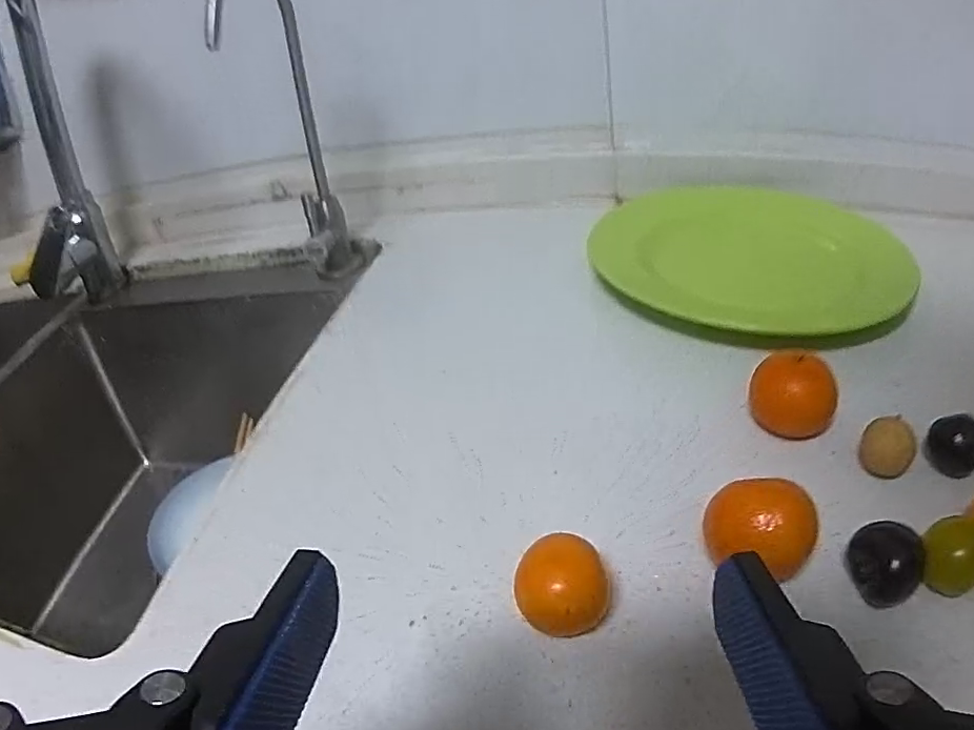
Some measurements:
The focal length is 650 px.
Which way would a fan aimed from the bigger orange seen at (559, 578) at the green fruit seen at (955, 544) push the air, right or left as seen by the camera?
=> Right.
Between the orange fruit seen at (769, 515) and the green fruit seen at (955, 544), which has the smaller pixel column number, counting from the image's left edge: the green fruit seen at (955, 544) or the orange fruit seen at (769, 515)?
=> The orange fruit.
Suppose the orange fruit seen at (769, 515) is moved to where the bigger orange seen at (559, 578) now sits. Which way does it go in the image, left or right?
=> Left.
